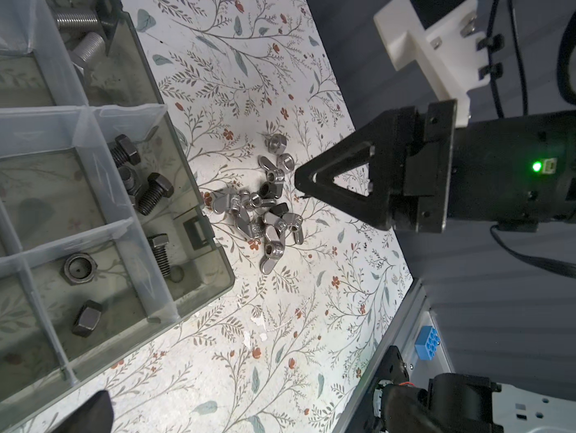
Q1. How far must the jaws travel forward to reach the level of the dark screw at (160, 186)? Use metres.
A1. 0.181

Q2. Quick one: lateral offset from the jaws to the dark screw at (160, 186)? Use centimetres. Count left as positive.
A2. +7.6

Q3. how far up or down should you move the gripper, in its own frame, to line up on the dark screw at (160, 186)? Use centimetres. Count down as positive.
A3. -2.3

